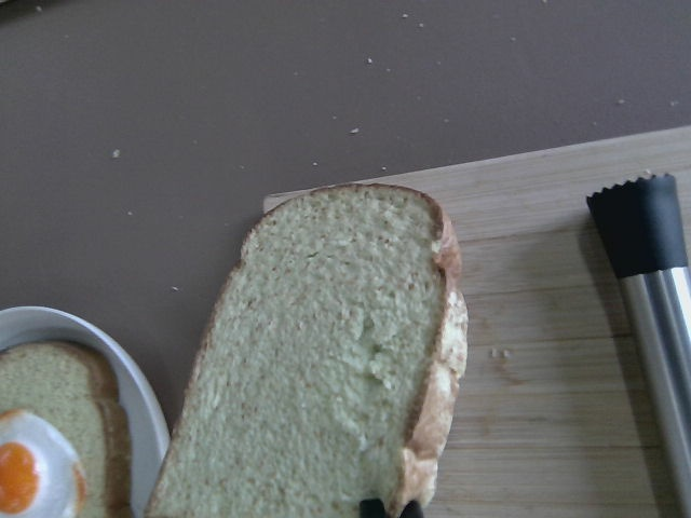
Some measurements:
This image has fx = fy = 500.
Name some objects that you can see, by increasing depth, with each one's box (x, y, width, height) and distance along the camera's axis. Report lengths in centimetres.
- silver black muddler: [587, 175, 104, 343], 18.9 cm
- wooden cutting board: [376, 126, 315, 392], 21.5 cm
- fried egg: [0, 409, 85, 109], 27.4 cm
- white bowl: [0, 306, 170, 212], 28.6 cm

